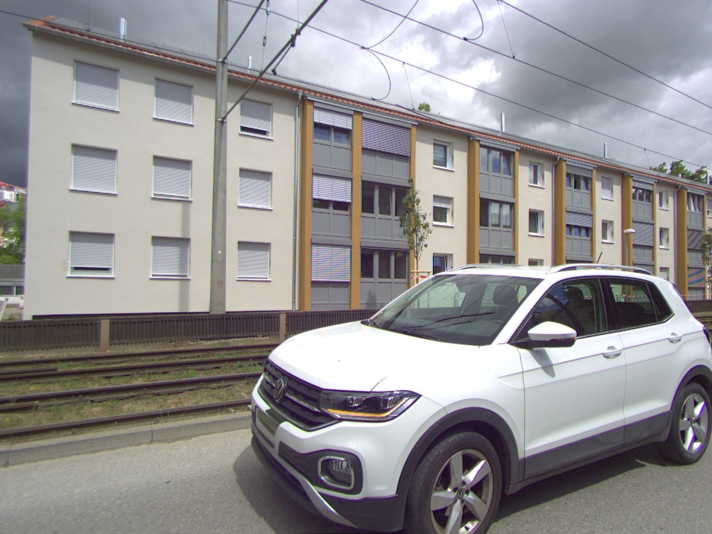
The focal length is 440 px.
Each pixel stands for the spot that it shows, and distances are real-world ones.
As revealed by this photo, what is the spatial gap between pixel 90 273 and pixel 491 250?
1731 centimetres

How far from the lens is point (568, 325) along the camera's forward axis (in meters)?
2.66

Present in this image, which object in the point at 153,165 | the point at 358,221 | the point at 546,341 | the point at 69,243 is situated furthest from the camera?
the point at 358,221

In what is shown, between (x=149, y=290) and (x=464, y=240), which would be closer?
(x=149, y=290)

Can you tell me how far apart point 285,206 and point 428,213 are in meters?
7.10

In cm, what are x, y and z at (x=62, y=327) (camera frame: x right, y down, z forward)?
(-599, 120, 888)

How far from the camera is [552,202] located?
25261 millimetres

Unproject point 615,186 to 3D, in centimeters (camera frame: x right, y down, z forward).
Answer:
(1682, -499, 2866)

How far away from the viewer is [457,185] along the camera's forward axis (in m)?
21.8

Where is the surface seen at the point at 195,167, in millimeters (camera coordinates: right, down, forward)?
(-5702, -3407, 15537)

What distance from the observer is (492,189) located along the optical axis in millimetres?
22442

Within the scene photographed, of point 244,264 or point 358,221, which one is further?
point 358,221

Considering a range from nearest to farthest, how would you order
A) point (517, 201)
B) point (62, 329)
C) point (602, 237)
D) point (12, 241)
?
point (62, 329) < point (517, 201) < point (602, 237) < point (12, 241)

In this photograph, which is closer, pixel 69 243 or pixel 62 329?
pixel 62 329

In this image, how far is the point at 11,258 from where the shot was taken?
49737 mm

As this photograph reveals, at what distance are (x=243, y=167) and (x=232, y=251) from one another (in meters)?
3.11

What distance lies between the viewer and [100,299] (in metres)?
14.0

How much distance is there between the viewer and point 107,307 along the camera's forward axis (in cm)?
1407

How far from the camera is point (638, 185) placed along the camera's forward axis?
29108 millimetres

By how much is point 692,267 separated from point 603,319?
37.2m

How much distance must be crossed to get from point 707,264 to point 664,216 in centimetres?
453

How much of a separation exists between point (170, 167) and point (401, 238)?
32.0 feet

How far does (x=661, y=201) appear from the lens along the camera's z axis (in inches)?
1252
